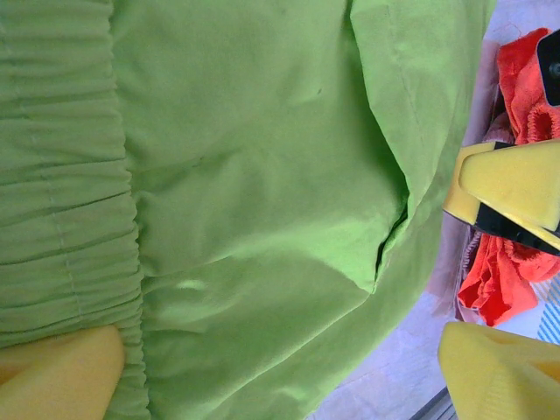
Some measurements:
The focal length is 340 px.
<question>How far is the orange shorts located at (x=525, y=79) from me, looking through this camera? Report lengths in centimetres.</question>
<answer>32.4 cm.</answer>
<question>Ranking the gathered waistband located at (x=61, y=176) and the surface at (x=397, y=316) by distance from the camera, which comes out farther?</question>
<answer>The surface at (x=397, y=316).</answer>
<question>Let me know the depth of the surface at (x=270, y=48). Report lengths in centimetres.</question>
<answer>9.5 cm.</answer>
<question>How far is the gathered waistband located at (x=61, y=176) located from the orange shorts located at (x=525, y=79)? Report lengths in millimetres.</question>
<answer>398 mm.</answer>
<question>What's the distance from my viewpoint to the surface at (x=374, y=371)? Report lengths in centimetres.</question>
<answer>28.3 cm.</answer>
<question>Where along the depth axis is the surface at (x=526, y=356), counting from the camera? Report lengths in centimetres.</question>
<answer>7.0 cm.</answer>
